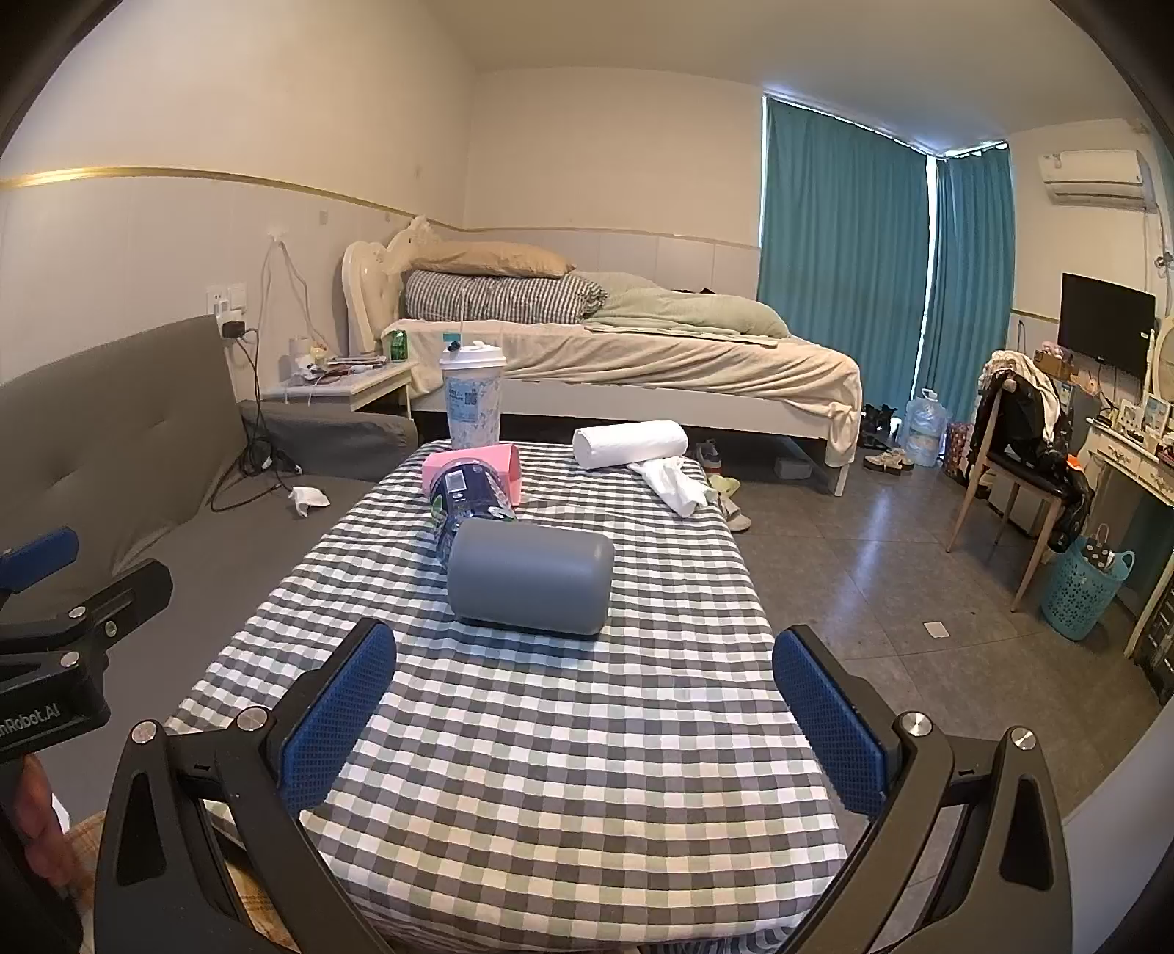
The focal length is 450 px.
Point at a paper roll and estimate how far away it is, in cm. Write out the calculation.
Location: (609, 445)
Edge pixels: (573, 450), (686, 436)
Size in the image = √((686 − 573)² + (450 − 436)²) = 114 px
True size ≈ 15.0 cm
Depth = focal length × true size / size in the image = 450 × 15.0 / 114 = 59.2 cm
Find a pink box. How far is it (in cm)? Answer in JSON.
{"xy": [499, 455], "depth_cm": 43.7}
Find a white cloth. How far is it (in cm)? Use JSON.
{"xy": [662, 475], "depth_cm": 52.6}
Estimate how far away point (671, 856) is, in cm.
15.6
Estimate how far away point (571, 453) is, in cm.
62.0
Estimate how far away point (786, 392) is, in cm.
159.0
